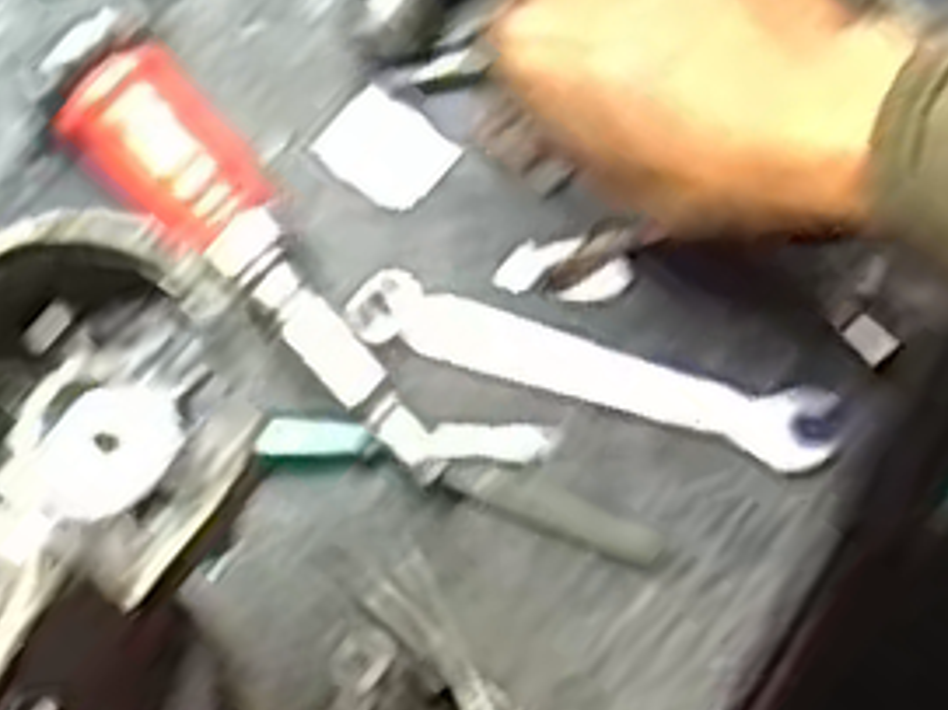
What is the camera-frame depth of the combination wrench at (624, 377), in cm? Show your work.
Edge pixels: (348, 303), (841, 442)
Physical span across the line of sight ≈ 16.3 cm
Apparent span = sqrt((841 - 348)^2 + (442 - 303)^2) = 512 px
Focal length ≈ 2050 px
Distance = focal length * physical span / apparent span = 2050 * 16.3 / 512 = 65.3 cm
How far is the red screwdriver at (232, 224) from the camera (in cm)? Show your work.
Edge pixels: (43, 60), (451, 469)
Physical span across the line of sight ≈ 18.2 cm
Apparent span = sqrt((451 - 43)^2 + (469 - 60)^2) = 578 px
Distance = focal length * physical span / apparent span = 2050 * 18.2 / 578 = 64.6 cm
